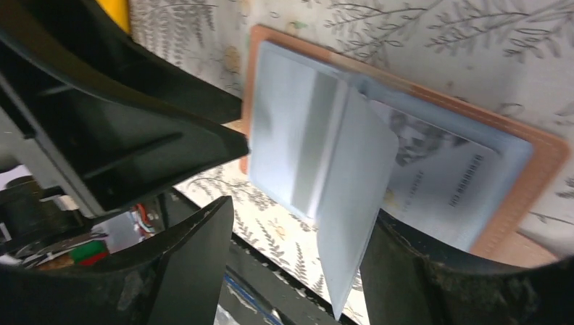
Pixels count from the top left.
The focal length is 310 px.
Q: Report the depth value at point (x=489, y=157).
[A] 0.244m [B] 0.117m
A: [B]
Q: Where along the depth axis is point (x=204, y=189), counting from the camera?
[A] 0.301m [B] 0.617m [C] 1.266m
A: [A]
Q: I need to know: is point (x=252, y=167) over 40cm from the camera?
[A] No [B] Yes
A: [A]
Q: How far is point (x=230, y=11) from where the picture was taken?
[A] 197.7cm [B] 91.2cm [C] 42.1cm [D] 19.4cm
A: [D]
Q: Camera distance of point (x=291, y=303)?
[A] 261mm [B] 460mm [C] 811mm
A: [A]
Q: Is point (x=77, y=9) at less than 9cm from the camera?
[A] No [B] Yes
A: [A]
